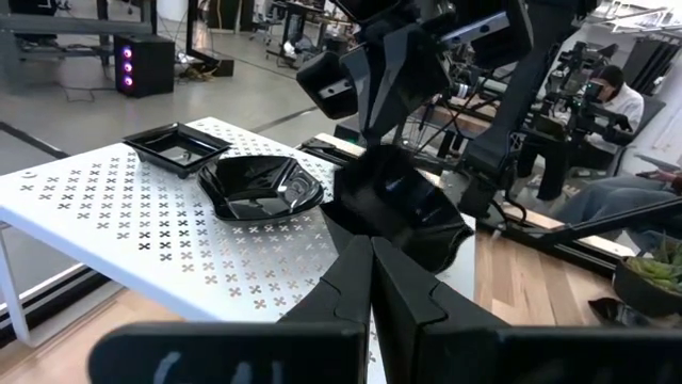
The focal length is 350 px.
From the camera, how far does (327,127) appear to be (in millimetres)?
3614

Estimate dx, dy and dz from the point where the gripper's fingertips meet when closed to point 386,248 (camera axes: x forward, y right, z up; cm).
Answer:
(-1.3, 0.2, 0.4)

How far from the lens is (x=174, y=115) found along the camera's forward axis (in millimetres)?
2952

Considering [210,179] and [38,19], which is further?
[38,19]

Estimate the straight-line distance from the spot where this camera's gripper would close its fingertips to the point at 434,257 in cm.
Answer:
12.3

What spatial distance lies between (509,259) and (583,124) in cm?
129.0

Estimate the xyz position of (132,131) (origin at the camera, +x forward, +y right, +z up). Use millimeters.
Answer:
(2584, -1589, 473)

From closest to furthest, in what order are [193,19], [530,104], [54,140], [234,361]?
[234,361], [530,104], [54,140], [193,19]

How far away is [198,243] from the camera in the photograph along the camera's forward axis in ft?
0.75

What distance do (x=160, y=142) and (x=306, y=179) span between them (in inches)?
5.46

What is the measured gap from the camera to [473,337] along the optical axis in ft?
0.14

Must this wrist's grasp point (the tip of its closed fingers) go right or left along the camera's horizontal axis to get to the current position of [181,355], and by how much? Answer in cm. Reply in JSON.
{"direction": "left", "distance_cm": 2.7}

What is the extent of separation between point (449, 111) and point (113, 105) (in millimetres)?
2770

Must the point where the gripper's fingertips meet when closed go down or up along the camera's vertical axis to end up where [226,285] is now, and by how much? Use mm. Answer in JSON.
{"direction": "down", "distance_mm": 35}

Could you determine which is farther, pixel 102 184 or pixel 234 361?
pixel 102 184

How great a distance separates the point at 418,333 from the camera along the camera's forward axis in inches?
2.43

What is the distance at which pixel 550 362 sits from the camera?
0.04m

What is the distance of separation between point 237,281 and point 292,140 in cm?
293.1

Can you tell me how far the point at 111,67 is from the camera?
11.937ft

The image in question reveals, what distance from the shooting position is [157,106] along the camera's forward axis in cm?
305.8

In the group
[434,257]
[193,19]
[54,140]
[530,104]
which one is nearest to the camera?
[434,257]

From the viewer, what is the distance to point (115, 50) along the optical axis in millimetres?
3004

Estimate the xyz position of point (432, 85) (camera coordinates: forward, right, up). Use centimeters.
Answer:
(26.4, 6.8, 8.3)

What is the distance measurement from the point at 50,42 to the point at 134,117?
4.232ft

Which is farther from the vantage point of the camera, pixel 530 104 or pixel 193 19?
pixel 193 19

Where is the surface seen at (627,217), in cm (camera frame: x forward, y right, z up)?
(61.8, 51.4, -4.1)

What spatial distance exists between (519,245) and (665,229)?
0.24 metres
